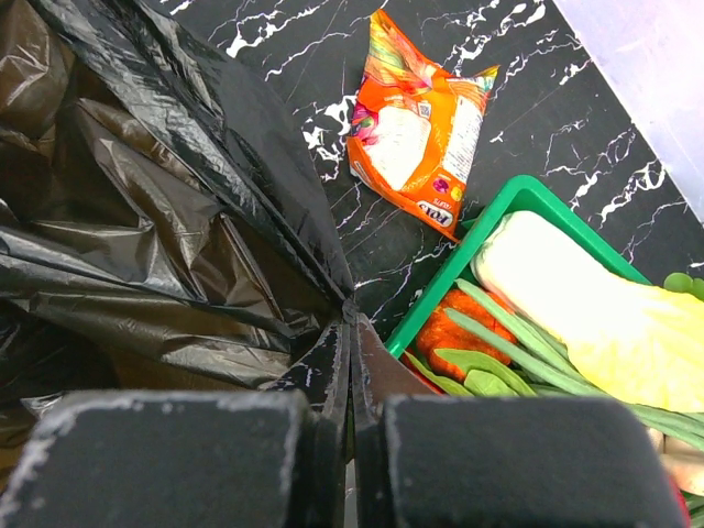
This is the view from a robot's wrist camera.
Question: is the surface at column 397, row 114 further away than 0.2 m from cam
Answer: yes

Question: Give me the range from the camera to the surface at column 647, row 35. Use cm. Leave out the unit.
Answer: 36.7

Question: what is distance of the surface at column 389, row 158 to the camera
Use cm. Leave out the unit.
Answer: 34.4

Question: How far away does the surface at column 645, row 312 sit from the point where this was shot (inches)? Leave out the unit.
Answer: 12.8

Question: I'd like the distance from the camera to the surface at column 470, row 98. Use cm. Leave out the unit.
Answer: 35.0

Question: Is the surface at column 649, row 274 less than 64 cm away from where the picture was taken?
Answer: yes

